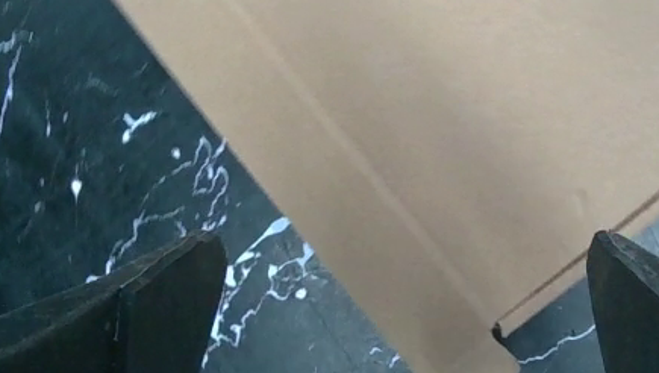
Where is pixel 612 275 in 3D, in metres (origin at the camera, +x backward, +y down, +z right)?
(-0.122, 0.017, 0.055)

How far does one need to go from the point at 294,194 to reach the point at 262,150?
0.018 metres

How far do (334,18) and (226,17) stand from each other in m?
0.036

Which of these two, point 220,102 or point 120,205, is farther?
point 120,205

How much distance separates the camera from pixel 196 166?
0.264m

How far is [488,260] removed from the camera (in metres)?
0.207

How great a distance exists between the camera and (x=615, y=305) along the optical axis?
121 mm

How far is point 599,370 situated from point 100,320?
190mm

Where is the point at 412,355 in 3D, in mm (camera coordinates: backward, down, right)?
(-216, 56, 28)

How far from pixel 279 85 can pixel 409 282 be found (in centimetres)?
7.7

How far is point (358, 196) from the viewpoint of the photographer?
0.216 m

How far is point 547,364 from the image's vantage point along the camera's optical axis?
0.771 feet

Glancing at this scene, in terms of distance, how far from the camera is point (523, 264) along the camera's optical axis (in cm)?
20.5

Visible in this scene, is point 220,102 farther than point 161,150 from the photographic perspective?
No

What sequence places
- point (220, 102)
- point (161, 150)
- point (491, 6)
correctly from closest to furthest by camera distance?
1. point (491, 6)
2. point (220, 102)
3. point (161, 150)

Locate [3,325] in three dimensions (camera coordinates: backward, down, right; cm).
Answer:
(-10.0, 1.9, -4.5)

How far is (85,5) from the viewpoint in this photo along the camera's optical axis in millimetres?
272

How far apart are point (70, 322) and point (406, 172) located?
0.132 metres

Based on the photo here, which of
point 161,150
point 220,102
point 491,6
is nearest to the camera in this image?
point 491,6

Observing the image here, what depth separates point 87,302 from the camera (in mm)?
105

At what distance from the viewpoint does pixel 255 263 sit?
260 millimetres

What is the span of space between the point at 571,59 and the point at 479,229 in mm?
61
